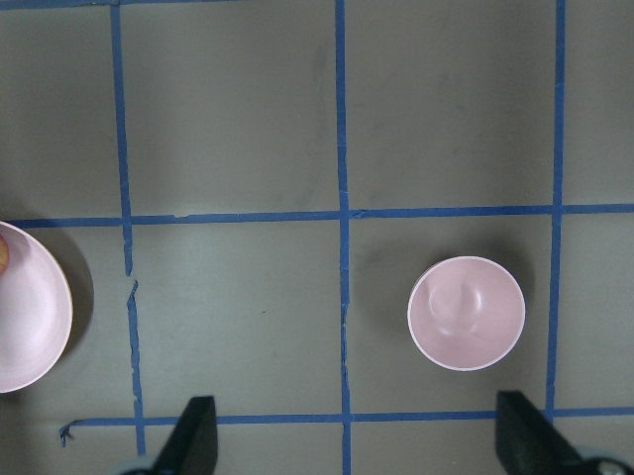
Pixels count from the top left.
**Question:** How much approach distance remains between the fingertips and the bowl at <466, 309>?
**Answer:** 362 millimetres from the fingertips.

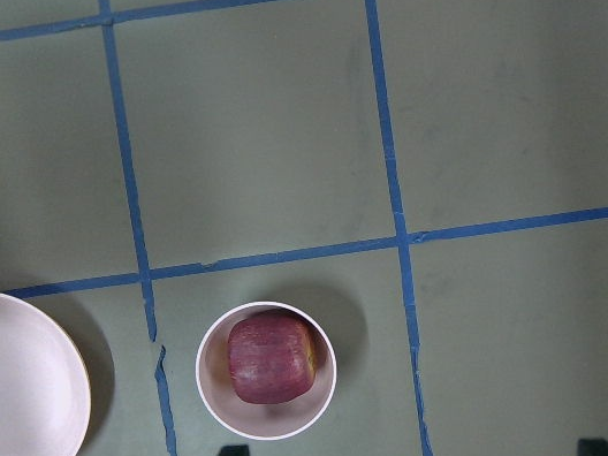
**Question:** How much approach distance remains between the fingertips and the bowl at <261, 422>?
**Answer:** 321 millimetres from the fingertips.

